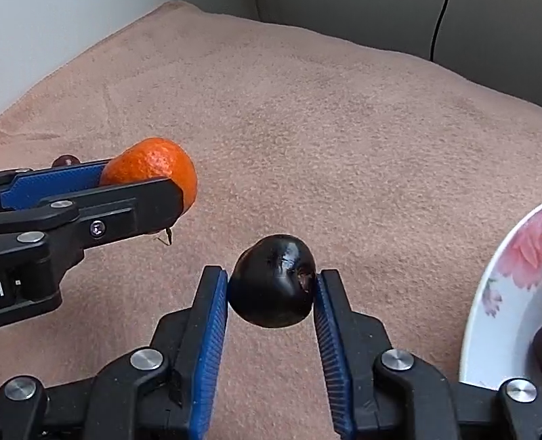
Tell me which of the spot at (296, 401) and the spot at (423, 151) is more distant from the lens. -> My answer is the spot at (423, 151).
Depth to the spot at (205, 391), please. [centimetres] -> It's about 8.0 cm away.
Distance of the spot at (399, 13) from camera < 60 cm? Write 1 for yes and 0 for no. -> 1
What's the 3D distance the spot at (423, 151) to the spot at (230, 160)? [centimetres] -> The distance is about 11.2 cm.
